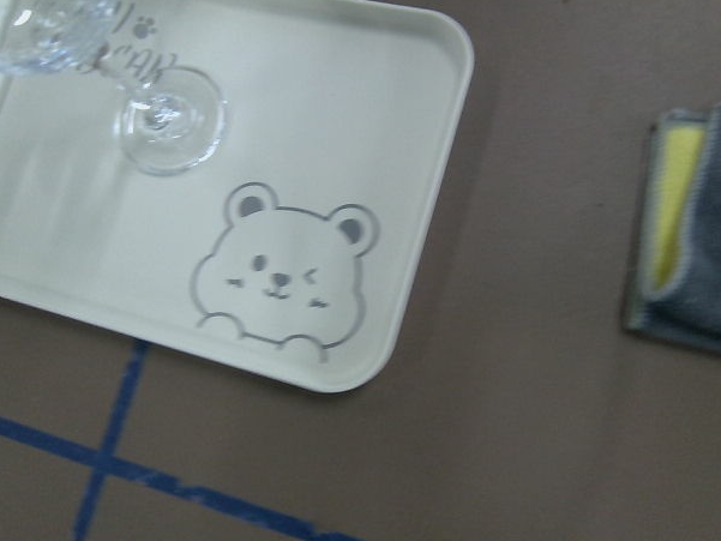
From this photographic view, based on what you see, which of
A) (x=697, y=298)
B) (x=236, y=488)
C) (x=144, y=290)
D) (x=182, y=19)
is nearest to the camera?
(x=697, y=298)

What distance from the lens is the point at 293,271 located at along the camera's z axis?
0.319m

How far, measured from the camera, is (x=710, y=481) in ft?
0.889

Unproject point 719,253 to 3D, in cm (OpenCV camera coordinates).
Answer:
(17.8, -0.8, 27.2)

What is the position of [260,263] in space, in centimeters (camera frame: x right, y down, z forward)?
(-5.8, -0.4, 32.2)

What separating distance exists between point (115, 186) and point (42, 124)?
2.76 inches

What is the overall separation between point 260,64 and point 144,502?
0.871 ft

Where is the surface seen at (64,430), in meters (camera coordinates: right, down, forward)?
(-0.172, 0.093, 0.323)

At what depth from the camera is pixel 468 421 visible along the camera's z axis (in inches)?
11.51

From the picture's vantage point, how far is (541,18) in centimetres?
32.4

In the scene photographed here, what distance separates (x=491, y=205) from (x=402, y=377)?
0.107 m

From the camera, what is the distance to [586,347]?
290 mm

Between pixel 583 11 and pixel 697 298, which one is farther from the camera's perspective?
pixel 583 11

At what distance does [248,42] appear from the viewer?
34.8 centimetres

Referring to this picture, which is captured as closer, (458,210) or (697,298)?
(697,298)

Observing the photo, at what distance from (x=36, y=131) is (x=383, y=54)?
0.227m

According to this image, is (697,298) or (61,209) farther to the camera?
(61,209)

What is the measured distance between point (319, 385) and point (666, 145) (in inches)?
8.87

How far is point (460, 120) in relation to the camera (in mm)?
320

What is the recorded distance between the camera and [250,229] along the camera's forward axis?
0.327m

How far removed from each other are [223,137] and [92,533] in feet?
0.784

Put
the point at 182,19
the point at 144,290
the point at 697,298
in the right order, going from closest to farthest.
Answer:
the point at 697,298
the point at 144,290
the point at 182,19

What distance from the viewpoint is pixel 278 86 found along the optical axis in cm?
34.0
